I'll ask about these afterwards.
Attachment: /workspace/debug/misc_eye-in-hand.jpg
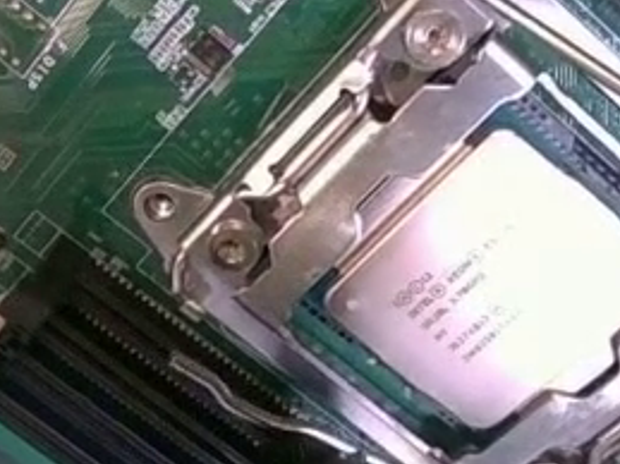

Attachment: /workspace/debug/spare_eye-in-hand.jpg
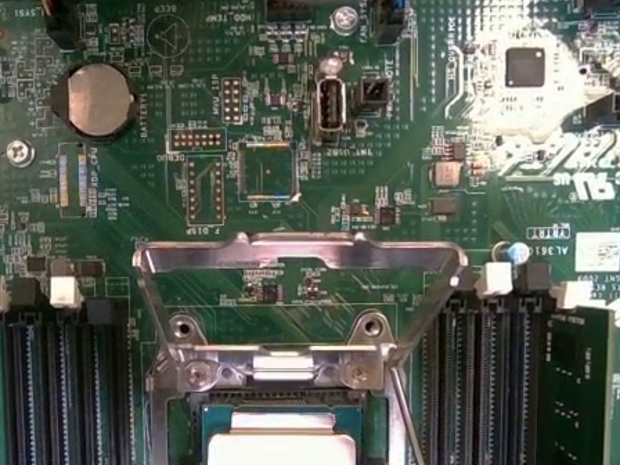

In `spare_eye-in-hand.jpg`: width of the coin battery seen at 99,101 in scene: 2.3 cm.
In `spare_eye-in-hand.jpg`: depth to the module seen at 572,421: 14.3 cm.
